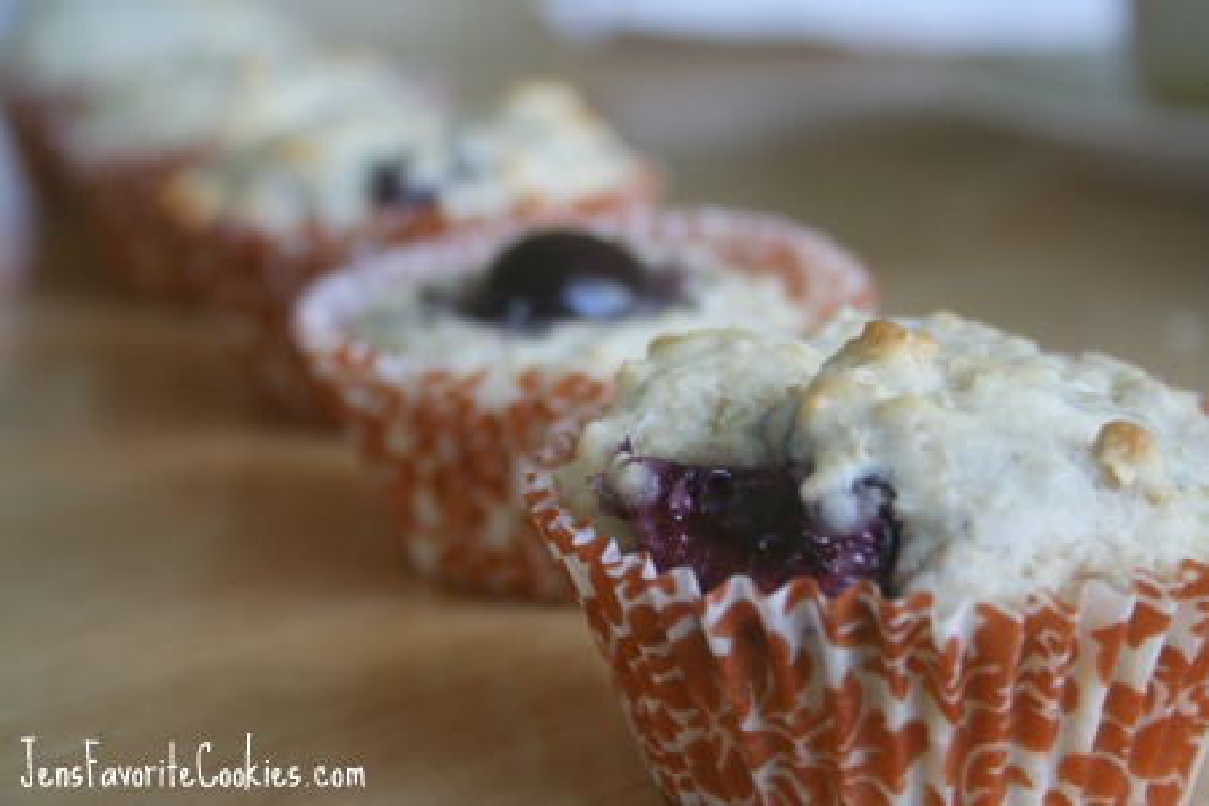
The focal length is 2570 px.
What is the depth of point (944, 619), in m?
0.226
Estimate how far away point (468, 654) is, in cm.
28.7
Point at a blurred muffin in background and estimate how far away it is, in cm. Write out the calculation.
Pixel: (382, 200)
Opposite edges: (194, 259), (608, 130)
Size in pixels = sqrt((608 - 194)^2 + (259 - 130)^2) = 434 px
Real size: about 6.2 cm
Depth = focal length * real size / size in pixels = 2570 * 6.2 / 434 = 36.7 cm
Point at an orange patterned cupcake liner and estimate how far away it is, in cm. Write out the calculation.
Pixel: (511, 415)
Opposite edges: (372, 468), (807, 232)
Size in pixels = sqrt((807 - 372)^2 + (468 - 232)^2) = 495 px
Real size: about 5.8 cm
Depth = focal length * real size / size in pixels = 2570 * 5.8 / 495 = 30.1 cm
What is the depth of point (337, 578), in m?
0.309
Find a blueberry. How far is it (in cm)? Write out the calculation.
Pixel: (756, 527)
Opposite edges: (603, 503), (896, 552)
Size in pixels = sqrt((896 - 603)^2 + (552 - 503)^2) = 297 px
Real size: about 2.7 cm
Depth = focal length * real size / size in pixels = 2570 * 2.7 / 297 = 23.4 cm
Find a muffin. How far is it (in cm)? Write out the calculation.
Pixel: (533, 355)
Opposite edges: (355, 441), (801, 227)
Size in pixels = sqrt((801 - 355)^2 + (441 - 227)^2) = 495 px
Real size: about 5.8 cm
Depth = focal length * real size / size in pixels = 2570 * 5.8 / 495 = 30.1 cm
